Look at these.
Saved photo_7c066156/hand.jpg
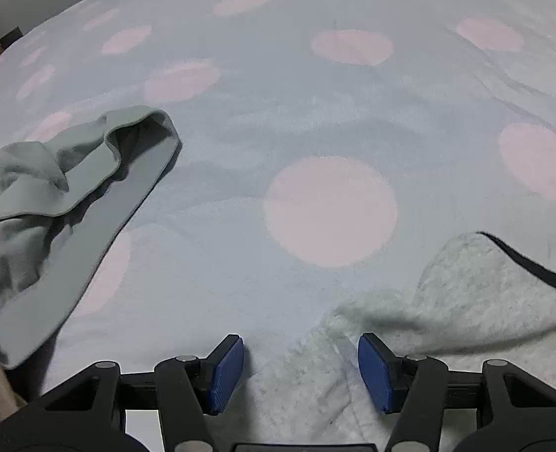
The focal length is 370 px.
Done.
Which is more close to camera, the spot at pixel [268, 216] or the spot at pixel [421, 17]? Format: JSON {"value": "spot at pixel [268, 216]"}
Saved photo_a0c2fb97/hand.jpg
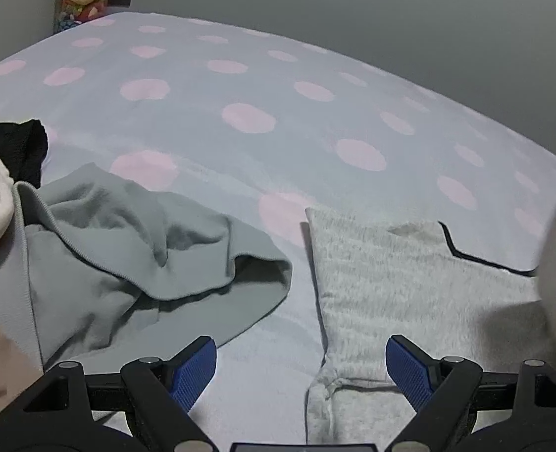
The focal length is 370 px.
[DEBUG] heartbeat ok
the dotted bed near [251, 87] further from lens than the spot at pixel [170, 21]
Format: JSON {"value": false}
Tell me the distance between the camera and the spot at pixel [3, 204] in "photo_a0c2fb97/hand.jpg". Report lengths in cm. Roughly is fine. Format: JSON {"value_cm": 15}
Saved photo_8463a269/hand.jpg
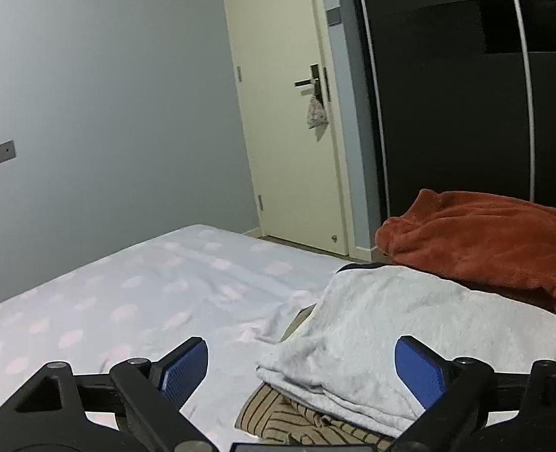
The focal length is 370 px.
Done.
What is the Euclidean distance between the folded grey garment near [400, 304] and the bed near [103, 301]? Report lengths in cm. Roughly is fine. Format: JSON {"value_cm": 74}
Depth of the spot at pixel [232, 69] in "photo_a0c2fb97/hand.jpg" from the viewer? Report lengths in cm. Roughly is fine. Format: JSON {"value_cm": 54}
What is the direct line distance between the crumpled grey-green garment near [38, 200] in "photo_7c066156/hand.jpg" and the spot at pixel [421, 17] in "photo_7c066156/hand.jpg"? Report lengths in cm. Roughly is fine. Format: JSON {"value_cm": 34}
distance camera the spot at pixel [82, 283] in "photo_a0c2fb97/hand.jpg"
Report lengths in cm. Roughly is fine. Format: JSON {"value_cm": 17}
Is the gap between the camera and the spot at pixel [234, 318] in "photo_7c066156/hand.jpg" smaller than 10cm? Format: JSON {"value": false}
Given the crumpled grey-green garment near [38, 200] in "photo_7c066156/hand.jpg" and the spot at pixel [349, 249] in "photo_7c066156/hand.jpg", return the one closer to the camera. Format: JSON {"value": "spot at pixel [349, 249] in \"photo_7c066156/hand.jpg\""}
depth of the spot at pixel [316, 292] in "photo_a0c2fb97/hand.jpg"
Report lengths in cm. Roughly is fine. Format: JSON {"value_cm": 26}
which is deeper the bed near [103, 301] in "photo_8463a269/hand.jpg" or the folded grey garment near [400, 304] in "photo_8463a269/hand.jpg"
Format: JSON {"value": "bed"}
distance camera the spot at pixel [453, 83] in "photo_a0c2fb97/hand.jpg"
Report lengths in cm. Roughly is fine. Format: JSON {"value_cm": 132}
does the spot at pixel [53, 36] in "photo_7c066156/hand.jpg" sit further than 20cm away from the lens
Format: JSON {"value": true}
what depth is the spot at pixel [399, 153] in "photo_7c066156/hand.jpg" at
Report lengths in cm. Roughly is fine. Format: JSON {"value_cm": 19}
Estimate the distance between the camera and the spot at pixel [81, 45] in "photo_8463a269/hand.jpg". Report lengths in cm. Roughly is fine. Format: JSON {"value_cm": 146}
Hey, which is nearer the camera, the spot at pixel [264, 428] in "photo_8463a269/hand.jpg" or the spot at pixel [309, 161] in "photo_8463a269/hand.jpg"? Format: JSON {"value": "spot at pixel [264, 428] in \"photo_8463a269/hand.jpg\""}
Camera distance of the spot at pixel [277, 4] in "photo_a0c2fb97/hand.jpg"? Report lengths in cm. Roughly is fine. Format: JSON {"value_cm": 126}
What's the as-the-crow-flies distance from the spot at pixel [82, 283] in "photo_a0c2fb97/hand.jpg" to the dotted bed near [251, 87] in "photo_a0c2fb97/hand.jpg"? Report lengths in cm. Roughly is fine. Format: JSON {"value_cm": 40}
